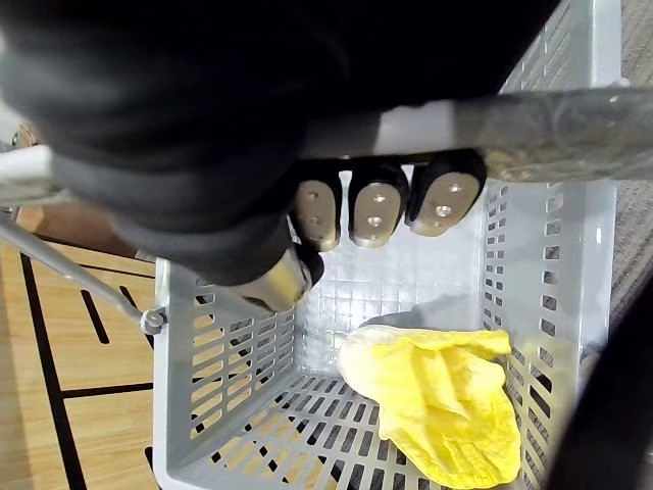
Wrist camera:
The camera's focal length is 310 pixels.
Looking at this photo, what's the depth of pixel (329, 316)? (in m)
0.364 m.
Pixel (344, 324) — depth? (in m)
It's roughly 0.359 m from the lens.
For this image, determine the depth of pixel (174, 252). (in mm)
Somewhere near 65 mm.
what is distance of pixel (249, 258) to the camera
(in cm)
Its depth is about 7.1 cm.
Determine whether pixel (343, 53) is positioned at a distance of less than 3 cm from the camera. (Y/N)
N
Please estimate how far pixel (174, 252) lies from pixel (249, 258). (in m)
roughly 0.016 m
